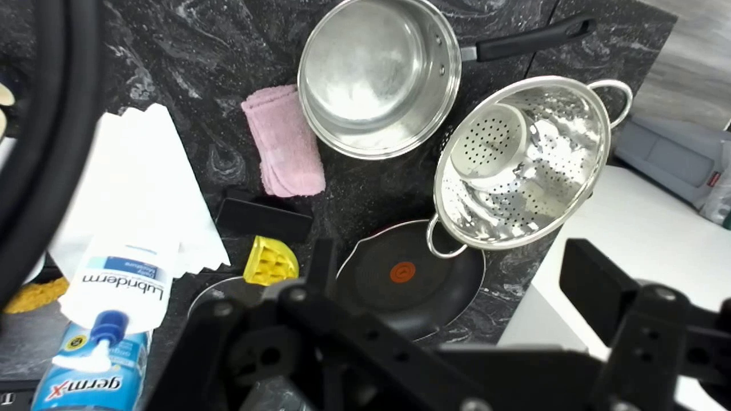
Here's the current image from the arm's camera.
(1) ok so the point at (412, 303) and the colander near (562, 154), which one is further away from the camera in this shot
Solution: the point at (412, 303)
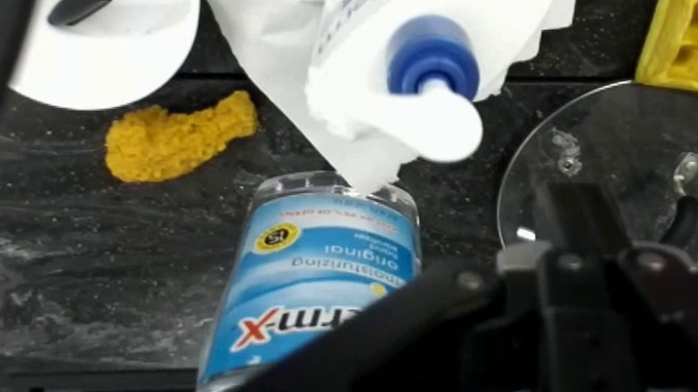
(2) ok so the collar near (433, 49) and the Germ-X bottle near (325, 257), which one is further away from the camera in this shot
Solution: the Germ-X bottle
